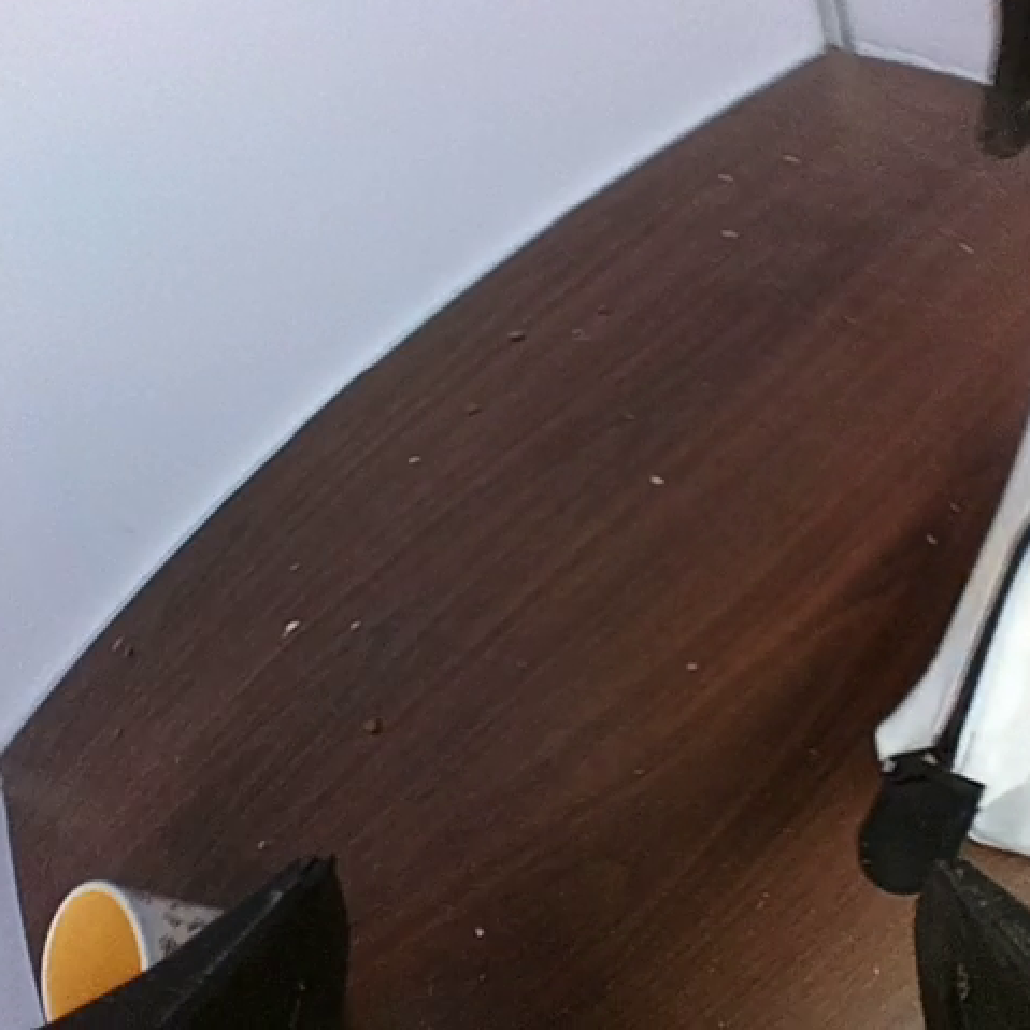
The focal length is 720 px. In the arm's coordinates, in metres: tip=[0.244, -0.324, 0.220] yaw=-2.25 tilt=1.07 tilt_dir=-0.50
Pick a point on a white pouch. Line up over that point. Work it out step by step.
White pouch: pixel (1000, 749)
Where the gripper would land: (787, 954)
Offset right in the image ≈ 0.076 m
Offset up in the image ≈ 0.045 m
Image right, in the arm's axes = (cos(yaw), sin(yaw)) = (cos(-2.25), sin(-2.25)) = (-0.628, -0.778)
Image up, in the arm's axes = (-sin(yaw), cos(yaw)) = (0.778, -0.628)
Move = offset right × image right + offset up × image up = 0.076 × (-0.628, -0.778) + 0.045 × (0.778, -0.628) = (-0.013, -0.087) m
New position = tip + move = (0.244, -0.324) + (-0.013, -0.087) = (0.231, -0.411) m
Length of the move = √((-0.013)² + (-0.087)²) = 0.088 m
Already lined up (within 0.02 m)? 0.088 ≥ 0.02, so no
